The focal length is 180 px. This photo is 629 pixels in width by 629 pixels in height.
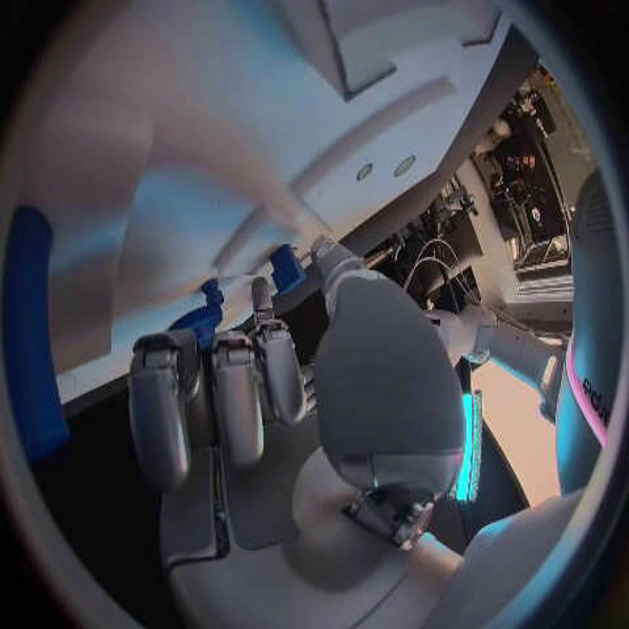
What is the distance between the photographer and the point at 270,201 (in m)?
0.086

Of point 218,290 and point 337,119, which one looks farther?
point 218,290

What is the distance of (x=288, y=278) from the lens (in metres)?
0.127

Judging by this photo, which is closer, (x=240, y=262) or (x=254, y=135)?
(x=254, y=135)

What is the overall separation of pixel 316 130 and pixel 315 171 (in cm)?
2.1

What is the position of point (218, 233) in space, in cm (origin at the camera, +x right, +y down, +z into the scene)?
(-4.9, -3.5, 8.4)

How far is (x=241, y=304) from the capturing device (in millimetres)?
227

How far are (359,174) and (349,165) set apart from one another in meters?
0.019

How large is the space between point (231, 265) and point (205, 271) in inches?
0.77

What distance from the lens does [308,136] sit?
6.2 cm

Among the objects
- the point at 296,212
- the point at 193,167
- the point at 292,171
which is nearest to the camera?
the point at 193,167

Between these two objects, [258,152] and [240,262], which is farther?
[240,262]

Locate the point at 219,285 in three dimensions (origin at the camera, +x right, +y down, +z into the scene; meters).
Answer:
(-0.076, -0.020, 0.136)

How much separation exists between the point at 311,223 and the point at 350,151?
63mm

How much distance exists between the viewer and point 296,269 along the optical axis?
0.126 meters

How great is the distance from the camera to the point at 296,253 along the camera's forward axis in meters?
0.166

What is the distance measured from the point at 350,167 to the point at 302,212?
0.136 ft

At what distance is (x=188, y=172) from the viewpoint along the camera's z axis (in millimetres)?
45

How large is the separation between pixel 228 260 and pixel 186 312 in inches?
2.83

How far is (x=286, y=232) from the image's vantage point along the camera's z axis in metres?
0.121

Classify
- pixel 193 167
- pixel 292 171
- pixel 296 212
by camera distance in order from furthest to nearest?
pixel 296 212 > pixel 292 171 > pixel 193 167

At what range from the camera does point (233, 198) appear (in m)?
0.070

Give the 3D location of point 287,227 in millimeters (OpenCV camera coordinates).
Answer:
(-15, -48, 115)
